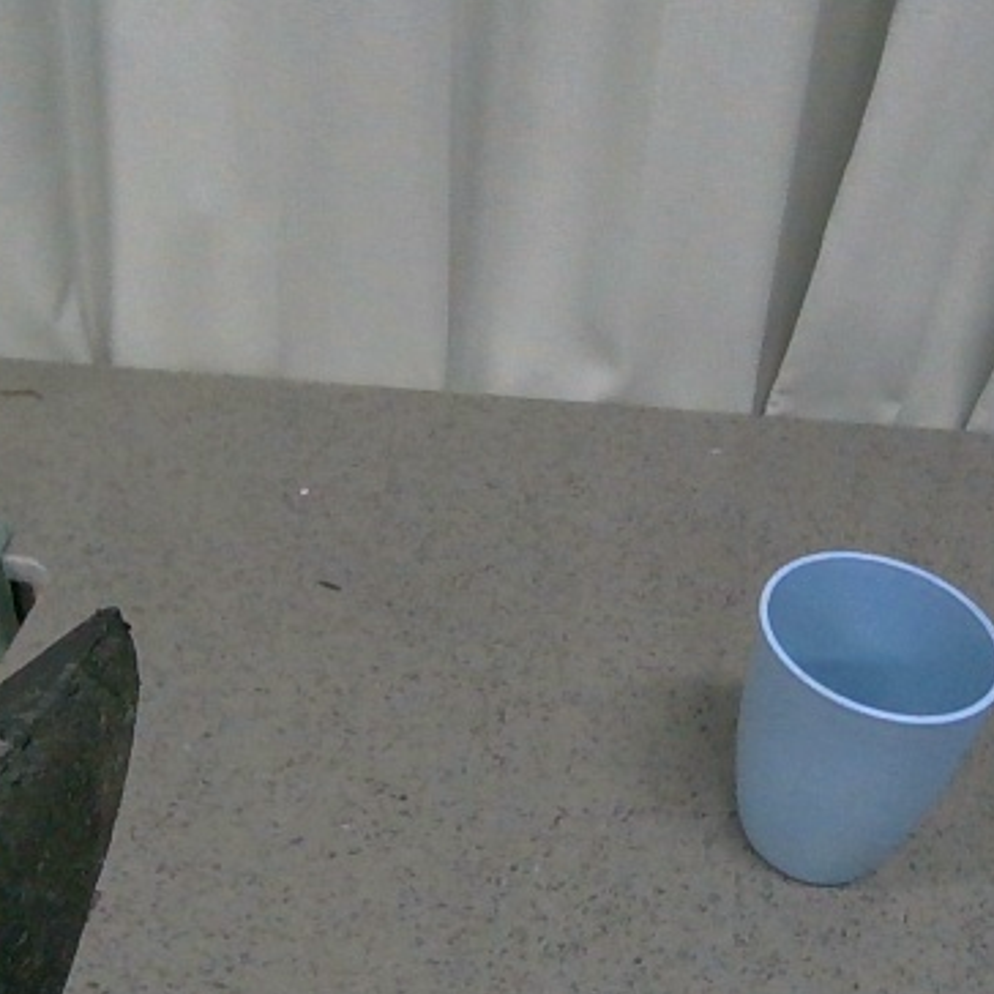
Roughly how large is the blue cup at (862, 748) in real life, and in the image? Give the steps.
Real size ≈ 11.7 cm
Endpoints: (836, 884), (899, 560)
Size in pixels = √((899 - 836)² + (884 - 560)²) = 330 px
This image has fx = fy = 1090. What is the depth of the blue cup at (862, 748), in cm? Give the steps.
Distance from the camera = focal length · real size / size in pixels = 1090 · 11.7 / 330 = 38.6 cm
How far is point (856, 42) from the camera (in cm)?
55.1
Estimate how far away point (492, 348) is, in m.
0.66
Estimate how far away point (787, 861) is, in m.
0.39
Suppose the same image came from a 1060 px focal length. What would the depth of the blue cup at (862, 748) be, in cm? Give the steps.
Distance from the camera = focal length · real size / size in pixels = 1060 · 11.7 / 330 = 37.6 cm
